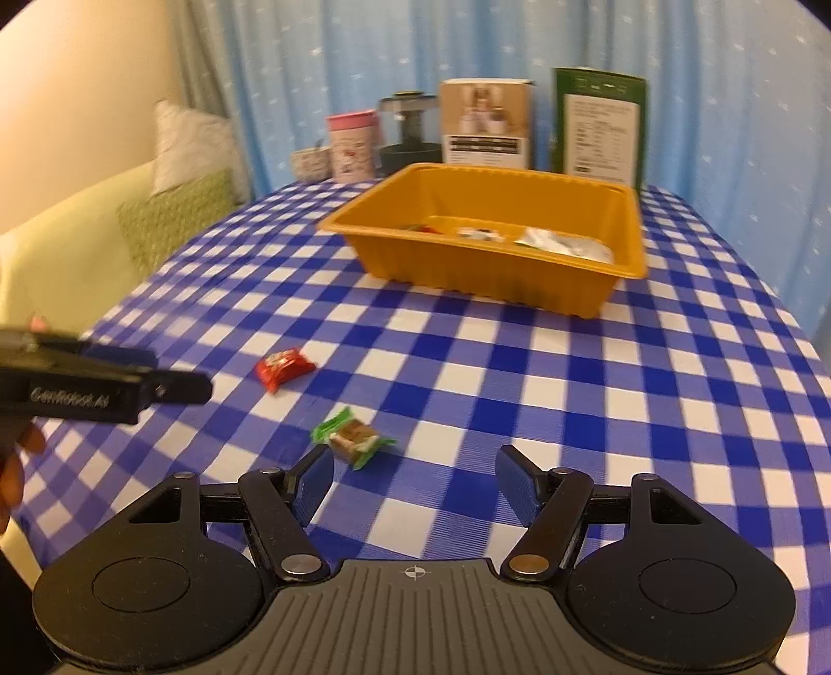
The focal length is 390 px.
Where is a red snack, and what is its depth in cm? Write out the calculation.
Pixel: (278, 368)
Edges: (275, 352), (291, 380)
Size in the image = √((291 − 275)² + (380 − 352)²) = 32 px
Physical size ≈ 2.2 cm
Distance from the camera = focal length × physical size ÷ size in the image = 390 × 2.2 ÷ 32 = 26.8 cm
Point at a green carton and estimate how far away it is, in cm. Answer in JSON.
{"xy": [601, 108], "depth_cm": 36.7}
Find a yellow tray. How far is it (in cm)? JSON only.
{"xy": [445, 198], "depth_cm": 45.2}
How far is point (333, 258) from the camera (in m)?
0.413
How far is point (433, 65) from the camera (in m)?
0.723
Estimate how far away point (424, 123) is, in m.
0.601
